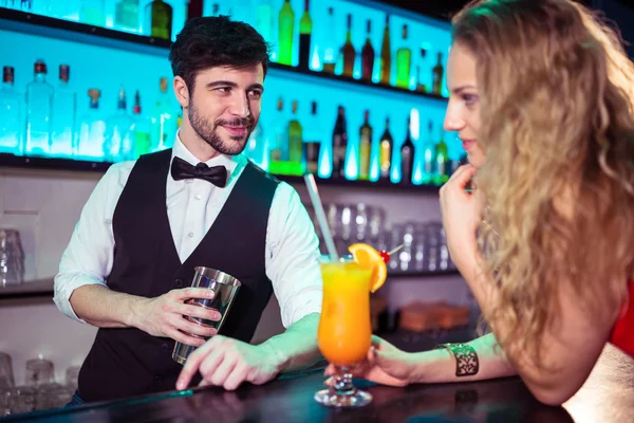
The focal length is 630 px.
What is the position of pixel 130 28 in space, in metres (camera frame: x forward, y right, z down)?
(2.34, -0.69, -0.68)

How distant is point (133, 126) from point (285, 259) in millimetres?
937

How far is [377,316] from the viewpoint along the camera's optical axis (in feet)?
10.7

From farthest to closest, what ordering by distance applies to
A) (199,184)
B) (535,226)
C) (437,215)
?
(437,215) > (199,184) > (535,226)

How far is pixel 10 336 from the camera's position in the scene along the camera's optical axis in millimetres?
2340

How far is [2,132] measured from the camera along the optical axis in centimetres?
218

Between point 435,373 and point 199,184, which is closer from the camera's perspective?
point 435,373

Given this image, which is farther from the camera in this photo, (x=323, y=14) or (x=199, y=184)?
(x=323, y=14)

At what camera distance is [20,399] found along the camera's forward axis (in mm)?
2211

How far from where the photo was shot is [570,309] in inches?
39.2

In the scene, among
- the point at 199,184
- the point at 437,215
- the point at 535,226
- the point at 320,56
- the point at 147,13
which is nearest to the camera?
the point at 535,226

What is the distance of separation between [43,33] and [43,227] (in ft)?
2.34

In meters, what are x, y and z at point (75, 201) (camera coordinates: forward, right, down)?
(2.46, -0.94, -0.04)

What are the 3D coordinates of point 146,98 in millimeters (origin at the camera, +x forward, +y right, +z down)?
(2617, -705, -465)

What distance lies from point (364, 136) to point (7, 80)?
1.63m

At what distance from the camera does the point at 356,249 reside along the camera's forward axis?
3.83 ft

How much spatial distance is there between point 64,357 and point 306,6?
178cm

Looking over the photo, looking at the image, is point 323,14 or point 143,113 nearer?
point 143,113

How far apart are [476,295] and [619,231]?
26 cm

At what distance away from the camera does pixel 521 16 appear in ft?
3.59

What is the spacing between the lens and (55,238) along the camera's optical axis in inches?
95.1

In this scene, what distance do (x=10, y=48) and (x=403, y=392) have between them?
198 cm

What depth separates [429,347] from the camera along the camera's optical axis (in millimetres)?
3127
